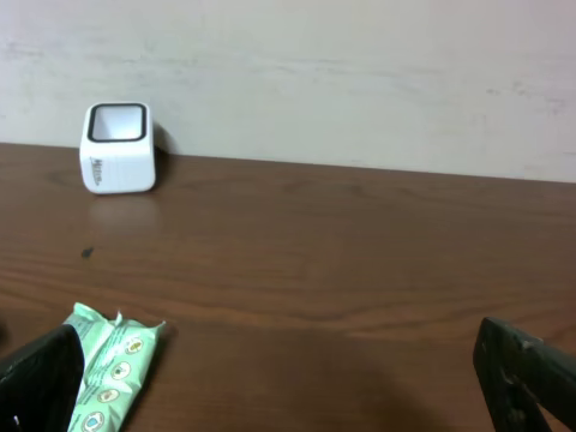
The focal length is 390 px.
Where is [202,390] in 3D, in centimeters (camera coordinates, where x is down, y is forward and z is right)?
(12.0, 26.6, -5.9)

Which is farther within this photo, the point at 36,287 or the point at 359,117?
the point at 359,117

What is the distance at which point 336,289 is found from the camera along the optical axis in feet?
1.201

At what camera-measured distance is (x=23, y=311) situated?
12.32 inches

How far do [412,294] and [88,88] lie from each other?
532 millimetres

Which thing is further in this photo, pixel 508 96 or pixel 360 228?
pixel 508 96

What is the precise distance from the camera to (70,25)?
0.525m

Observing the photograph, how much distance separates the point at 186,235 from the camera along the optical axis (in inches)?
16.71

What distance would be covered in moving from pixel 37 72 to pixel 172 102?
20.4 centimetres

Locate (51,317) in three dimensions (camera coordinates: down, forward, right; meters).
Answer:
(0.083, 0.310, -0.195)

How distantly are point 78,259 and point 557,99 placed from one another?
0.647m

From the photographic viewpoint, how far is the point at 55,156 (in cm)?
58.0

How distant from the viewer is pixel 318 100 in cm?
56.9

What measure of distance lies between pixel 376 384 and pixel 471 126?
443mm

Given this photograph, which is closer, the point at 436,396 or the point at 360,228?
the point at 436,396

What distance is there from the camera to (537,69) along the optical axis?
1.764ft

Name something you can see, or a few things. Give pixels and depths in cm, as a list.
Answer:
- mint packet (114, 360): 25.4 cm

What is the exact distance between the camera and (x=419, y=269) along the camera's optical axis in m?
0.403
